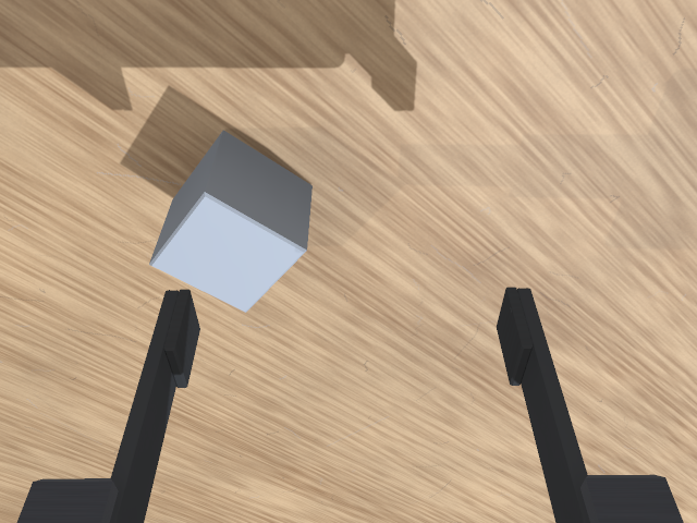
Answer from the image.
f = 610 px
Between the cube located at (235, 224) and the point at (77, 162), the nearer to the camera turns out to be the cube located at (235, 224).
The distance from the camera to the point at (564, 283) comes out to 21.8 centimeters.
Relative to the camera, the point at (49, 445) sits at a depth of 29.2 centimeters.
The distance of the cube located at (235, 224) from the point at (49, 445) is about 19.9 centimeters.
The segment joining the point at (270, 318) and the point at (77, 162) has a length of 8.7 centimeters.
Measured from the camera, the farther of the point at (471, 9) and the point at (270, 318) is the point at (270, 318).
